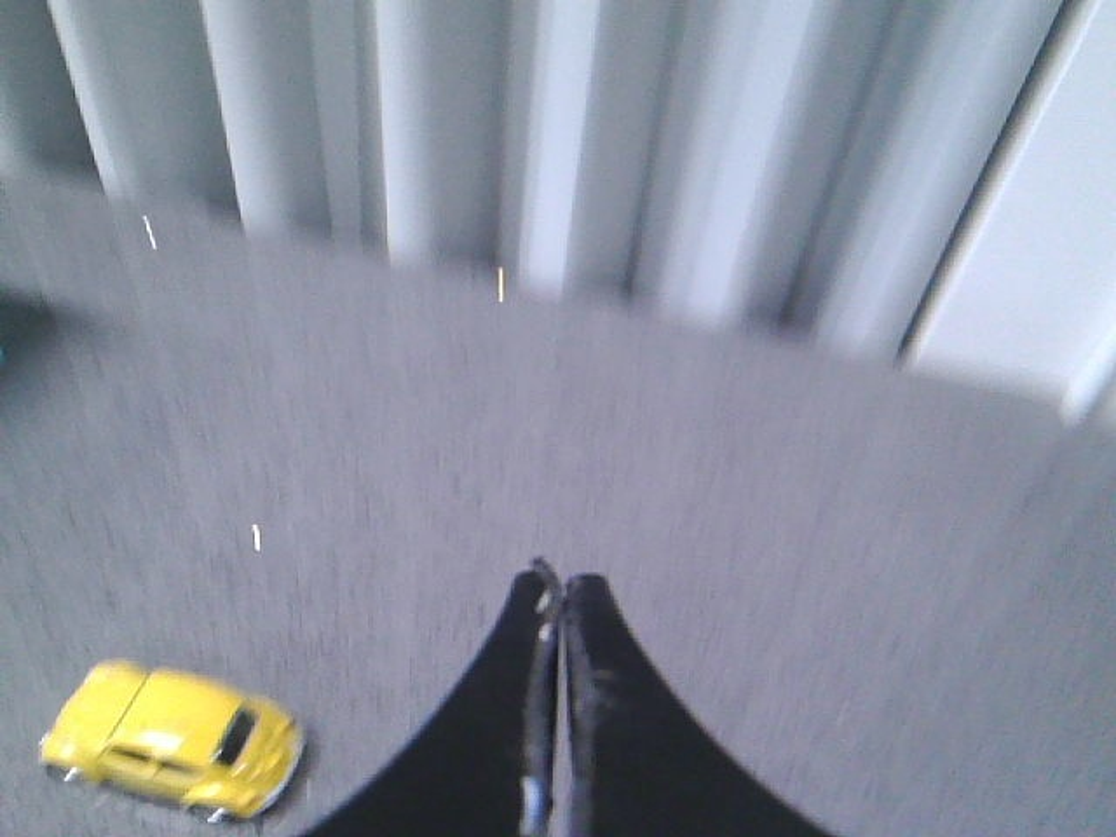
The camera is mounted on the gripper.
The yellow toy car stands 25 millimeters high.
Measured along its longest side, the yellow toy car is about 108 millimeters.
